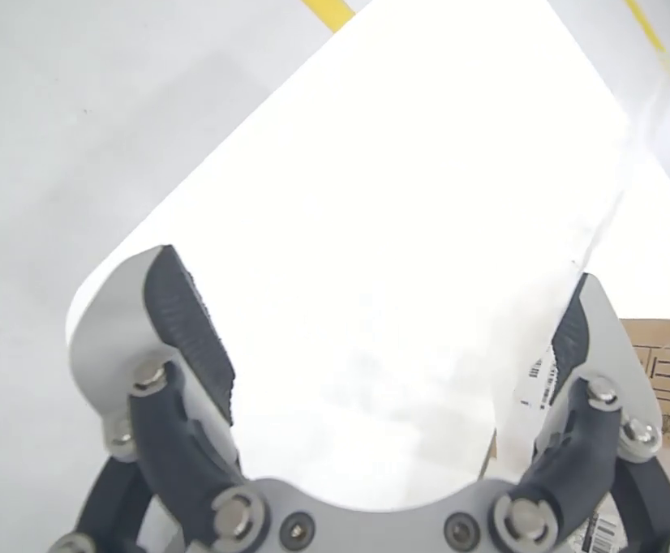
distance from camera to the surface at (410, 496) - 13 inches.
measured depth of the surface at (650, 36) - 66 inches.
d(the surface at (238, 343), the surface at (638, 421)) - 9 inches.
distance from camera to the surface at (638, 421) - 3 inches.
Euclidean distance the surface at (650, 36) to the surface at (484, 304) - 92 inches.
